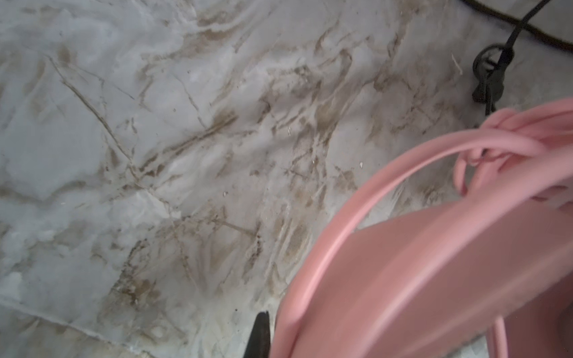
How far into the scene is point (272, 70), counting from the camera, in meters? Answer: Point (272, 70) appears at a camera distance of 0.179 metres.
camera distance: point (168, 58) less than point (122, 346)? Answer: nope
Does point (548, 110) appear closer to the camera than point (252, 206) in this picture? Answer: yep
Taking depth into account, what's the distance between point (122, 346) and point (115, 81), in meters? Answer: The straight-line distance between point (122, 346) and point (115, 81) is 0.174 metres.
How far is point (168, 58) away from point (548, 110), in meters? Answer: The vector from point (168, 58) to point (548, 110) has a length of 0.206 metres.
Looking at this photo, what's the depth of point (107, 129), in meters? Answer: The distance between the lens and point (107, 129) is 0.163 metres.
